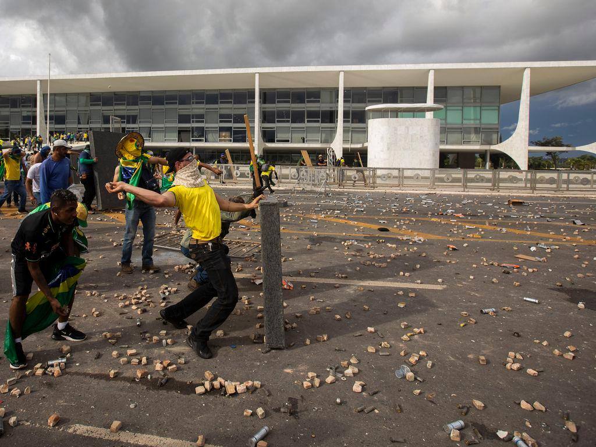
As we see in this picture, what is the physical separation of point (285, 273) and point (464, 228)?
20.4 feet

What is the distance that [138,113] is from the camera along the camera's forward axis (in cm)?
5209

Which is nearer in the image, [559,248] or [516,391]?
[516,391]

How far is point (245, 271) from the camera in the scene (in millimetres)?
6656

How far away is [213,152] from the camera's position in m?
51.7

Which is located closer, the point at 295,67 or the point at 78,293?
the point at 78,293

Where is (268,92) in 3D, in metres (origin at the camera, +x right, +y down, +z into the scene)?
(-3.51, -15.39, 50.03)

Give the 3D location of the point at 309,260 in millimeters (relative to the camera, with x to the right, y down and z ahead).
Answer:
(197, 643, 7422)

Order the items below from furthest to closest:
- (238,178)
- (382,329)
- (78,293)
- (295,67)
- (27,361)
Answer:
(295,67) → (238,178) → (78,293) → (382,329) → (27,361)

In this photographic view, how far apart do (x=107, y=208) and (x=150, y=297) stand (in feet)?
28.9

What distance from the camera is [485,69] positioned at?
41.6 meters

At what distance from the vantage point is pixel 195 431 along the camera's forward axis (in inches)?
111

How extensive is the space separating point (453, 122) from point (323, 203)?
34272 millimetres

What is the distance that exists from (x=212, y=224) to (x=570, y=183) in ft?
86.2

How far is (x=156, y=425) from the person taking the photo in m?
2.88

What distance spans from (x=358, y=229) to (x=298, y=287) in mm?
5049

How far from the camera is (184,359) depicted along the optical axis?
150 inches

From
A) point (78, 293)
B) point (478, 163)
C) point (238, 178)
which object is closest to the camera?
point (78, 293)

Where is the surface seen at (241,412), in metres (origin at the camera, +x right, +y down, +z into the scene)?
(-0.40, 1.34, 3.04)

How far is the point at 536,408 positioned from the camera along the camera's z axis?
3092 millimetres

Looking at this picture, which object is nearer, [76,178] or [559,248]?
[559,248]

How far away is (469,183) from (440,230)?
1545cm

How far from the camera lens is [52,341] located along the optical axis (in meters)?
4.14
